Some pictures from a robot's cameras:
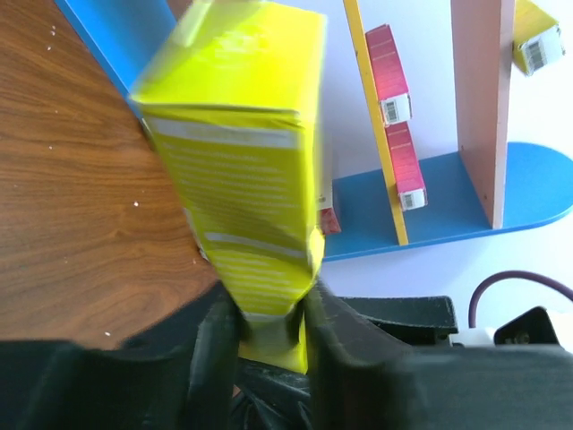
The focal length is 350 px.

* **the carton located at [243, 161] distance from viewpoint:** 65 mm
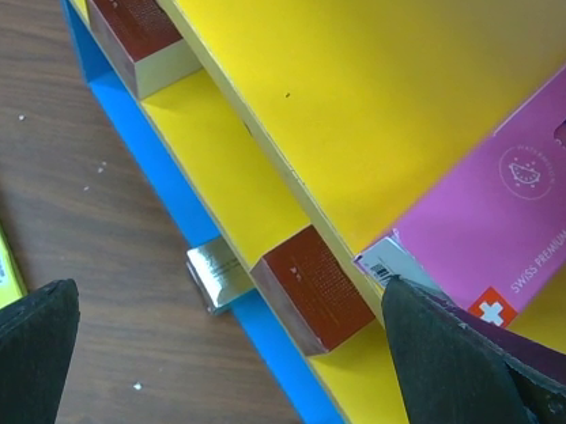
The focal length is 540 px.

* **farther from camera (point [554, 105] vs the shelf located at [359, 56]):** the shelf located at [359, 56]
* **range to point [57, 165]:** 433 mm
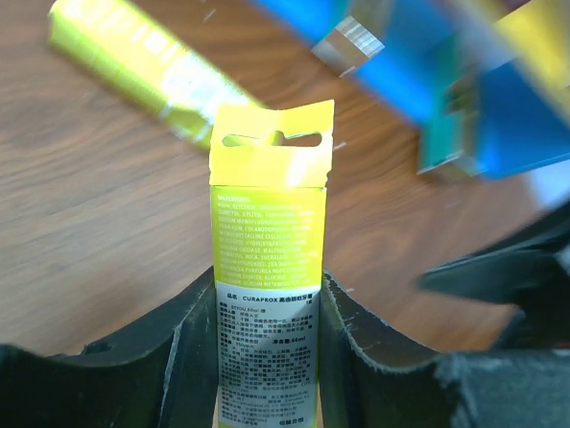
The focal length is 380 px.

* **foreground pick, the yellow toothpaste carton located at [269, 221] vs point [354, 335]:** point [354, 335]
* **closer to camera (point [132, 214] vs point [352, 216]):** point [132, 214]
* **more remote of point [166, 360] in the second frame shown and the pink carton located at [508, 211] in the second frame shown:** point [166, 360] in the second frame shown
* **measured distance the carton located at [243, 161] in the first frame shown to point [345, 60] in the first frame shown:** 758 mm
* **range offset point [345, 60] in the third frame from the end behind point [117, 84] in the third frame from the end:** 349 mm
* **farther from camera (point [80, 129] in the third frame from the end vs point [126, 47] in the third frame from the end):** point [126, 47] in the third frame from the end
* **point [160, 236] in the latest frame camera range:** 260 mm
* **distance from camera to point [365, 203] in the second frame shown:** 173 mm
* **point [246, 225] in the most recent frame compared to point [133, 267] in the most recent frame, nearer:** point [246, 225] in the most recent frame
